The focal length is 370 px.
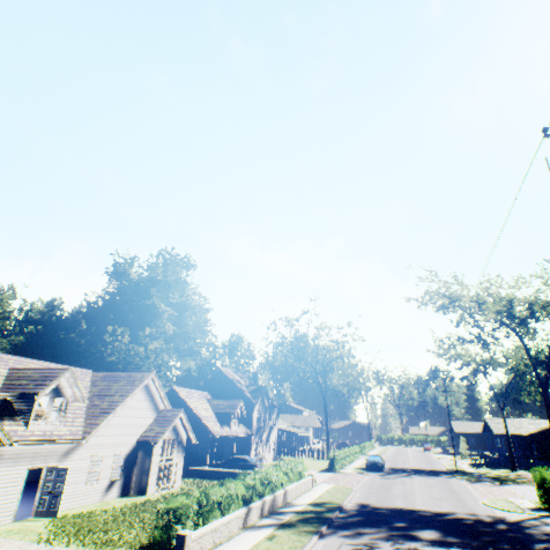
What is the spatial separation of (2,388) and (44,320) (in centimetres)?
6168

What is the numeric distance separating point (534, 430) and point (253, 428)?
42399mm

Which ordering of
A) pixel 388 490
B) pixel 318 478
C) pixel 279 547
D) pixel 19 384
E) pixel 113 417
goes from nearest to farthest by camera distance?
1. pixel 279 547
2. pixel 19 384
3. pixel 113 417
4. pixel 388 490
5. pixel 318 478

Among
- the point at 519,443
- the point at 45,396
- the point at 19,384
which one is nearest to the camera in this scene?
the point at 19,384

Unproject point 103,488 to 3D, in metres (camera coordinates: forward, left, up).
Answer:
(22.99, 10.29, -12.78)

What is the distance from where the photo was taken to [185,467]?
34.3 m

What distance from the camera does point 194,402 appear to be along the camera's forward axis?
39.7 metres

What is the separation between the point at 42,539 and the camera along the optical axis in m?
15.6

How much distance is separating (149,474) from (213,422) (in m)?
13.5

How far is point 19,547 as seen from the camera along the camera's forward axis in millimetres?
14538

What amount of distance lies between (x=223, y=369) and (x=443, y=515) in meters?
32.5

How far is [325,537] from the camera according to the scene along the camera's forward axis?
16959 mm

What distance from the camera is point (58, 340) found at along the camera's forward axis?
67767 mm

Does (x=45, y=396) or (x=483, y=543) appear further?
(x=45, y=396)

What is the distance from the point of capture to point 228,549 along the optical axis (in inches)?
576

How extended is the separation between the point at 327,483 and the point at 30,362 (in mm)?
24784

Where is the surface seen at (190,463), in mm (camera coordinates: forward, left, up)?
(36364, 8107, -18045)

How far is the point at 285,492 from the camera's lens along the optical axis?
24.0 metres

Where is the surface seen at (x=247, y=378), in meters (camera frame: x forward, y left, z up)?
(56.58, 4.07, -15.56)

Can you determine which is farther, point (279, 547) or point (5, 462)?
point (5, 462)

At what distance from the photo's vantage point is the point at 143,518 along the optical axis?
62.3ft

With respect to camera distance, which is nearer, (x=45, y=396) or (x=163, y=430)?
(x=45, y=396)

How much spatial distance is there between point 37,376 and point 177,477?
44.3 feet
